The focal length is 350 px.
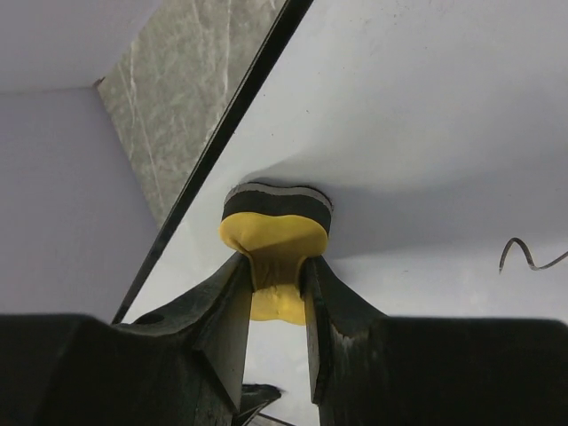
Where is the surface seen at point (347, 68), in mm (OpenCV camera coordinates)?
(17, -42, 103)

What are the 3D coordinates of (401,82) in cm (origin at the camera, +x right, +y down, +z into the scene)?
(3.3, -3.8, 10.3)

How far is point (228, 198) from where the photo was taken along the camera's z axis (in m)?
0.14

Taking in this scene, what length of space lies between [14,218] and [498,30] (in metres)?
0.67

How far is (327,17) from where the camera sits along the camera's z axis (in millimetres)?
95

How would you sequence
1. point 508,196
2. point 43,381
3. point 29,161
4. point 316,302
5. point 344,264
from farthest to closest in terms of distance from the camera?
point 29,161
point 344,264
point 508,196
point 316,302
point 43,381

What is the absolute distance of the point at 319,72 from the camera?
0.345 feet

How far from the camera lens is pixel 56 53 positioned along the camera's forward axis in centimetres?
46.0

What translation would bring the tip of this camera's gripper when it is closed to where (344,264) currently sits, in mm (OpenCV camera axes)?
(30, 6, 9)

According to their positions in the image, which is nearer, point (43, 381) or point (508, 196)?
point (43, 381)

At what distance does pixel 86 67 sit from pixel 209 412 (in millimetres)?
612

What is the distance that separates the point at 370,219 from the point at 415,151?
34 millimetres

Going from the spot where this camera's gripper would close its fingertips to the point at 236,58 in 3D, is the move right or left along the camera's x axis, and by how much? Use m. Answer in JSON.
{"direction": "left", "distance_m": 0.051}

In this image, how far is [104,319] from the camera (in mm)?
617

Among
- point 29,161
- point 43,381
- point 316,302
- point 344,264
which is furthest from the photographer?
point 29,161

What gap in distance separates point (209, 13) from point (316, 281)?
0.35 meters

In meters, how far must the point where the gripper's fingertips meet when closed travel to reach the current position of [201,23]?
0.33

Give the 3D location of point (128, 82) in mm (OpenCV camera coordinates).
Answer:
(-250, -198, 530)

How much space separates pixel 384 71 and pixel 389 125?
0.057 feet

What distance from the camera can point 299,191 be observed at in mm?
130

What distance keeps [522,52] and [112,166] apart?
68.1cm

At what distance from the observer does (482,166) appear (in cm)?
11.4

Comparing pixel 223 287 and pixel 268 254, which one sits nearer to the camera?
pixel 223 287

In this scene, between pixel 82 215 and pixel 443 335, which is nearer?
pixel 443 335

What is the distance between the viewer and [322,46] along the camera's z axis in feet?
0.33

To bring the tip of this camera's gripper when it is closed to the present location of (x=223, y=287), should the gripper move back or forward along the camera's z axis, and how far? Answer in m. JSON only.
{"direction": "back", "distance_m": 0.052}

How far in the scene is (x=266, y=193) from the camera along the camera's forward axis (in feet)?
0.41
